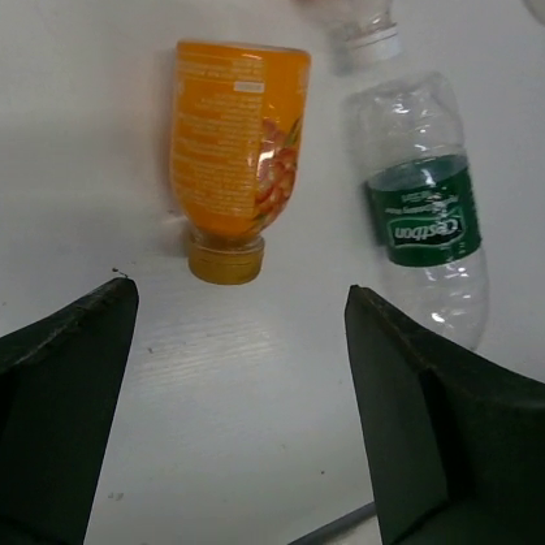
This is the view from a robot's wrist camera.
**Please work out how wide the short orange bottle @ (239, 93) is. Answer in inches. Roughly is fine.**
2 in

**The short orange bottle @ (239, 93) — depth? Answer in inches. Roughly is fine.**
8 in

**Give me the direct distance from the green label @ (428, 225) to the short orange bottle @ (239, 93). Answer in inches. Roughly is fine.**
6 in

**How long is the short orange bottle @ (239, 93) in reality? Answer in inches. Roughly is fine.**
5 in

